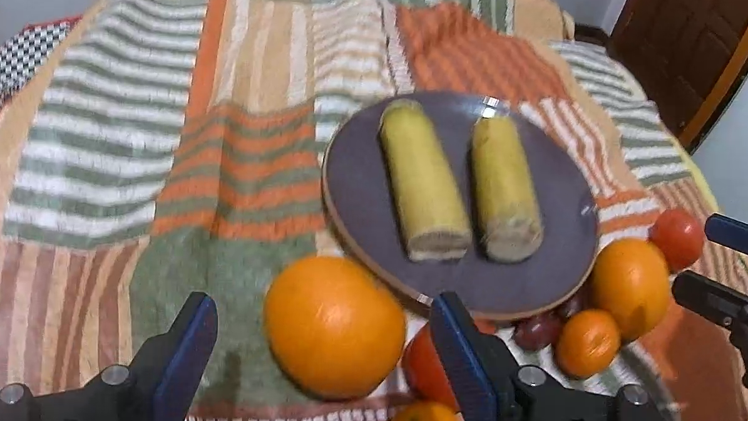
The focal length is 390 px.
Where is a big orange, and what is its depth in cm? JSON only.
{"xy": [332, 325], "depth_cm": 14.0}
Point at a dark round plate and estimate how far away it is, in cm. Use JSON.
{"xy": [499, 291], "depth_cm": 19.3}
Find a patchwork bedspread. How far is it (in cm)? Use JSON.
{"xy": [128, 158], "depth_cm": 25.4}
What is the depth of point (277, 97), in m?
0.304
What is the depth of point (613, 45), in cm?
162.6
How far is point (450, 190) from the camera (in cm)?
20.8
